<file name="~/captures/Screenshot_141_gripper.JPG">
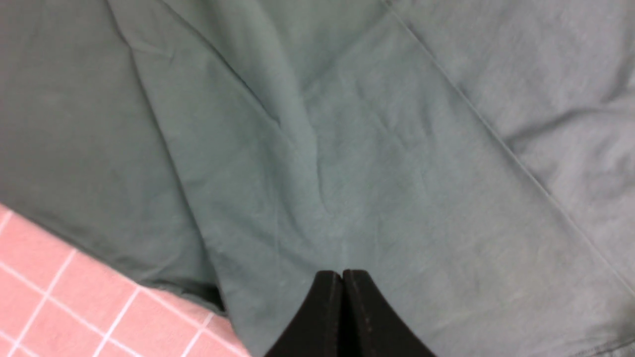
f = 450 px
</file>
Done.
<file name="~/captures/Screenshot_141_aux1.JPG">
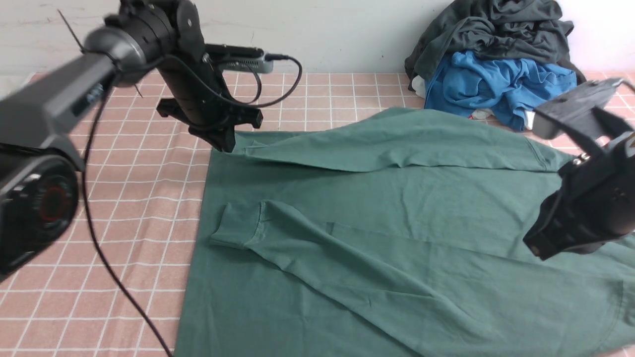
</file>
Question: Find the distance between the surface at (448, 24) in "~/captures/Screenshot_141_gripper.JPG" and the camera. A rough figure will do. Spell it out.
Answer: Two hundred seventy-three millimetres.

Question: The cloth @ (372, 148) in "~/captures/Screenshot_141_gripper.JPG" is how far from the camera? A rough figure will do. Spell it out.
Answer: Two hundred eighty-two millimetres.

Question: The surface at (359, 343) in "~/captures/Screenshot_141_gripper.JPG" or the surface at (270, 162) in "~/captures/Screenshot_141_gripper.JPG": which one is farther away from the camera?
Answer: The surface at (270, 162) in "~/captures/Screenshot_141_gripper.JPG".

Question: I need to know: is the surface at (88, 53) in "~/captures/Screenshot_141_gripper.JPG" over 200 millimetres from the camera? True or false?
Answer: True.

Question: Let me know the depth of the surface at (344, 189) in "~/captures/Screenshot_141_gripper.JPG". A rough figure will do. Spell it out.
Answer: Two hundred eighty-four millimetres.

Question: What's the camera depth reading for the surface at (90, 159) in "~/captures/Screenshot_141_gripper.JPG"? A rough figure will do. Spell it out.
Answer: Two hundred ninety millimetres.

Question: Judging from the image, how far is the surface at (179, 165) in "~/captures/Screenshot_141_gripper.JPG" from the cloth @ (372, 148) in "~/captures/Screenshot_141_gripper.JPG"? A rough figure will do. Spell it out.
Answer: One hundred twenty-two millimetres.

